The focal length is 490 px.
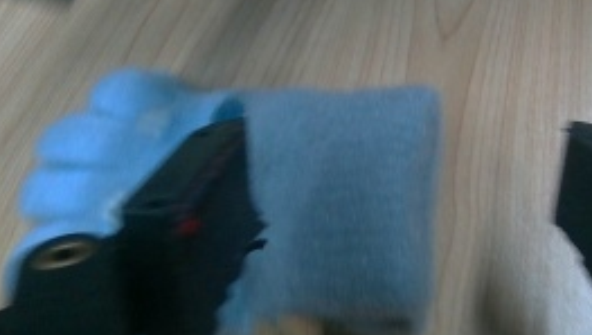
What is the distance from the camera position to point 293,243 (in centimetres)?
12.9

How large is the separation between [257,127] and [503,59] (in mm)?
84

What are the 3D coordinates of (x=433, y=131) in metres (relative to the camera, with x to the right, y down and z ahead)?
(0.042, -0.011, 0.144)

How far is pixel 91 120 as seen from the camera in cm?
17.3

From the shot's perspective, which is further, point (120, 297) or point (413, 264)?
point (413, 264)

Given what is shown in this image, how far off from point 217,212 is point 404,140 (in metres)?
0.065

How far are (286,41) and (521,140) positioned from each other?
0.094m

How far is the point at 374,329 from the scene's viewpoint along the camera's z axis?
0.407ft

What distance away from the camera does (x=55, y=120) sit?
0.655ft

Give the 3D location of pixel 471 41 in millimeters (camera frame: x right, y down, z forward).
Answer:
(62, -44, 163)

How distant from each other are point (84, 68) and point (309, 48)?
9.5 cm

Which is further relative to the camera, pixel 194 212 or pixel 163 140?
pixel 163 140

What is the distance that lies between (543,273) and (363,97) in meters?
0.072

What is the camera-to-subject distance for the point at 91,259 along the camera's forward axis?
0.237ft

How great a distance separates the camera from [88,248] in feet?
0.244

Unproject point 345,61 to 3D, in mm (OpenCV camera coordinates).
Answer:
(18, -38, 174)

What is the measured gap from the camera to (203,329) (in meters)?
0.080

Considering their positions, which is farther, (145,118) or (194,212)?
(145,118)

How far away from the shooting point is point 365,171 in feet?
0.426

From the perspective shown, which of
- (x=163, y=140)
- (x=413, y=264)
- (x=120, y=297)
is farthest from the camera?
(x=163, y=140)

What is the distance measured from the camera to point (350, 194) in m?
0.128

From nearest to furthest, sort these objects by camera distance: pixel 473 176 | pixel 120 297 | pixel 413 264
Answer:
pixel 120 297, pixel 413 264, pixel 473 176
